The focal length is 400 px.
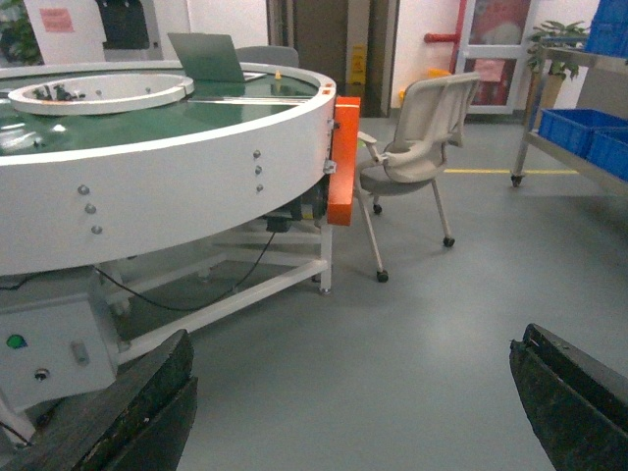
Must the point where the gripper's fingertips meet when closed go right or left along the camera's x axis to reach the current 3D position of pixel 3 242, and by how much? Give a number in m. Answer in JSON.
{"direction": "left", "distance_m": 0.640}

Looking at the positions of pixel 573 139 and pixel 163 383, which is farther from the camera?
pixel 573 139

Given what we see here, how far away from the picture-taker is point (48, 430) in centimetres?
117.9

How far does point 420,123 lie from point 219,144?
0.928 meters

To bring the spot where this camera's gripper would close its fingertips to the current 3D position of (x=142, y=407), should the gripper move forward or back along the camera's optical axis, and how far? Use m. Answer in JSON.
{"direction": "back", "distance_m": 0.024}

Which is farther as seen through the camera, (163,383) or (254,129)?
(254,129)

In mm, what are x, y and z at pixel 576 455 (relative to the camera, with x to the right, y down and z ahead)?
(53, 44, 82)

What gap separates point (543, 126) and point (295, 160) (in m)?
2.103

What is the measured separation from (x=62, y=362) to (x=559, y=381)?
1213 mm

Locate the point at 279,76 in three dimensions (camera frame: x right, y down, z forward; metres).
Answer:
(-0.209, -0.806, 1.863)

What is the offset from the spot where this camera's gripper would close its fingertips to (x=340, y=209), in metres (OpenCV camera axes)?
(0.050, -0.148, 1.246)

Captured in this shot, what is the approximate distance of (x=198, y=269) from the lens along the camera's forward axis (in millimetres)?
1696

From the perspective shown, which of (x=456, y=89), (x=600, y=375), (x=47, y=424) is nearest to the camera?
(x=600, y=375)

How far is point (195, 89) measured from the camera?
5.345 feet

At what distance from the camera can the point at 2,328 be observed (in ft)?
3.029

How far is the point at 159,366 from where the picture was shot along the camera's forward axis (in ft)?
0.274

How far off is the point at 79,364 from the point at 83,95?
1.163 m

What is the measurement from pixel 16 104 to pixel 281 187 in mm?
908

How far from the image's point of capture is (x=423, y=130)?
1.577m

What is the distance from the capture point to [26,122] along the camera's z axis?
1.131 meters

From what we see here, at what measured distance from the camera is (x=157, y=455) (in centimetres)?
8.3

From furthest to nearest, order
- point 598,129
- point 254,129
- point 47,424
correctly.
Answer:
point 598,129 > point 47,424 > point 254,129

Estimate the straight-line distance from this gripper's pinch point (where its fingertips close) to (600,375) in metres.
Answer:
0.051

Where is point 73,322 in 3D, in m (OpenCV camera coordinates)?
(-0.622, 0.188, 0.979)

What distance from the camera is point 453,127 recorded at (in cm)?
169.6

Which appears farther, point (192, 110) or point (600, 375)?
point (192, 110)

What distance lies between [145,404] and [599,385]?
0.284 ft
